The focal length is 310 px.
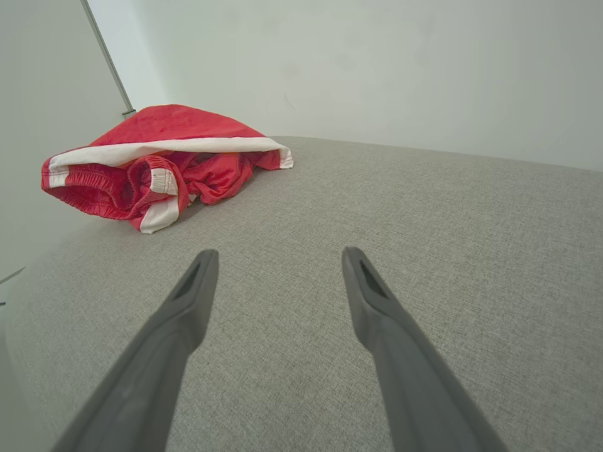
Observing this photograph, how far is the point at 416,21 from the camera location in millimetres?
503

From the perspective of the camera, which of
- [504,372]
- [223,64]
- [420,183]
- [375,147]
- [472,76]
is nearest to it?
[504,372]

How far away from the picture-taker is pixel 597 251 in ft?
0.662

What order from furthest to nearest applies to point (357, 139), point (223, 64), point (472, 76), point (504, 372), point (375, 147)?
point (223, 64) > point (357, 139) > point (472, 76) > point (375, 147) > point (504, 372)

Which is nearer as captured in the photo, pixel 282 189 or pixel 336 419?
pixel 336 419

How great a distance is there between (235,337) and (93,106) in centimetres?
103.6

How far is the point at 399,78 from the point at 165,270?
50.5cm

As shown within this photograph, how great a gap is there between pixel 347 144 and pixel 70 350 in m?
0.409

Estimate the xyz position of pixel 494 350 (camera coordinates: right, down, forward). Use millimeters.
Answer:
(104, 67, 161)

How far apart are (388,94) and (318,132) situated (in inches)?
7.40

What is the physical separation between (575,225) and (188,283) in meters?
0.274

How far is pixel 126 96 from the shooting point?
3.272 ft

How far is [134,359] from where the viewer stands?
0.064 metres

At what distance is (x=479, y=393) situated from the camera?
146 millimetres

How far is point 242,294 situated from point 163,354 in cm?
16.9

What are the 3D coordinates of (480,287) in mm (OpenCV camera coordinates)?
(114, 39, 195)

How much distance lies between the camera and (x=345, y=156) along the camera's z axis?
1.366ft

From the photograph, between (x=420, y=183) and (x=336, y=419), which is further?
(x=420, y=183)

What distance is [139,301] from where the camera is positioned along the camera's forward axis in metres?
0.263

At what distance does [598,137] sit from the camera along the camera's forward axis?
42.1cm

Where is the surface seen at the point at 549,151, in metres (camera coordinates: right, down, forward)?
(0.368, -0.111, 0.466)

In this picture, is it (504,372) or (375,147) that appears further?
(375,147)

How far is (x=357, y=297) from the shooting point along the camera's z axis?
0.294ft
